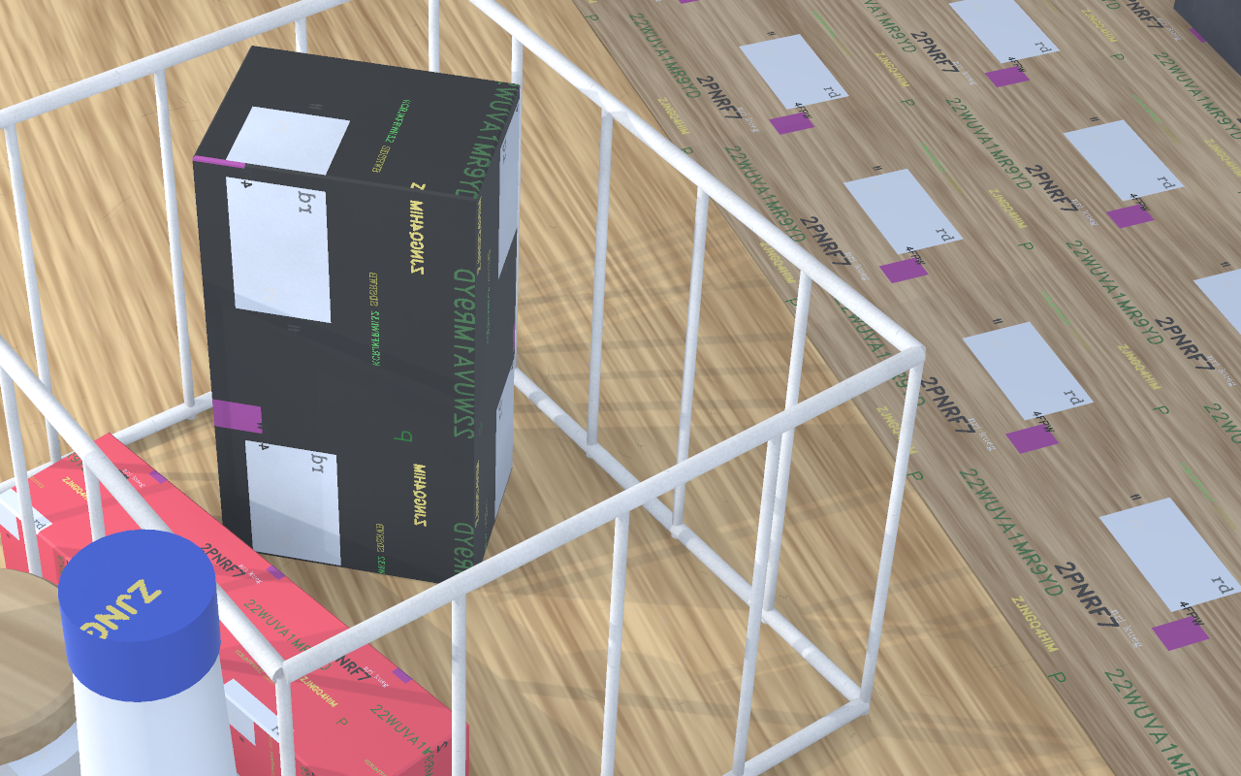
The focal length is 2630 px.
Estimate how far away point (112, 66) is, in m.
1.15
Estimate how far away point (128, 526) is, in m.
0.88
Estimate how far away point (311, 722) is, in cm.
82.3
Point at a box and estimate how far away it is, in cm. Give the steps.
Location: (361, 309)
Edges: (204, 311), (515, 318)
Size in the image = √((515 - 204)² + (318 - 311)²) = 311 px
True size ≈ 10.9 cm
Distance = focal length · true size / size in the image = 2630 · 10.9 / 311 = 92.2 cm
